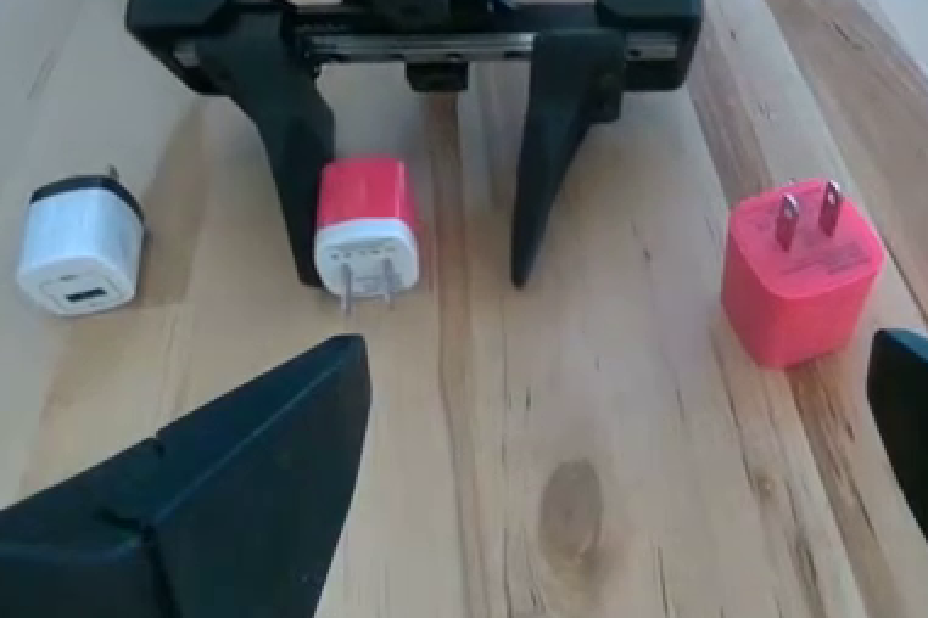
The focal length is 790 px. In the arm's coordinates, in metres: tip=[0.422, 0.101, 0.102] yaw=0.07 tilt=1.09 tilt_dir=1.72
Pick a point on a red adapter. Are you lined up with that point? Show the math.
Red adapter: pixel (802, 261)
Going straight down, the gripper lands at: (670, 597)
Error right in the image ≈ 0.041 m
Error up in the image ≈ 0.068 m
Image right, in the arm's axes = (cos(yaw), sin(yaw)) = (cos(0.07), sin(0.07)) = (0.998, 0.070)
Image up, in the arm's axes = (-sin(yaw), cos(yaw)) = (-0.070, 0.998)
Move = error right × image right + error up × image up = 0.041 × (0.998, 0.070) + 0.068 × (-0.070, 0.998) = (0.036, 0.071) m
Goal = tip + move = (0.422, 0.101) + (0.036, 0.071) = (0.458, 0.172) m
Distance to move = √(0.036² + 0.071²) = 0.080 m
Lined up (within 0.02 m)? 0.080 ≥ 0.02, so no
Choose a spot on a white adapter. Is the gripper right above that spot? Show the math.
White adapter: pixel (76, 273)
Going straight down, the gripper lands at: (670, 597)
Error right in the image ≈ -0.174 m
Error up in the image ≈ 0.090 m
Image right, in the arm's axes = (cos(yaw), sin(yaw)) = (cos(0.07), sin(0.07)) = (0.998, 0.070)
Image up, in the arm's axes = (-sin(yaw), cos(yaw)) = (-0.070, 0.998)
Move = error right × image right + error up × image up = -0.174 × (0.998, 0.070) + 0.090 × (-0.070, 0.998) = (-0.180, 0.078) m
Goal = tip + move = (0.422, 0.101) + (-0.180, 0.078) = (0.242, 0.179) m
Distance to move = √((-0.180)² + 0.078²) = 0.196 m
Lined up (within 0.02 m)? 0.196 ≥ 0.02, so no
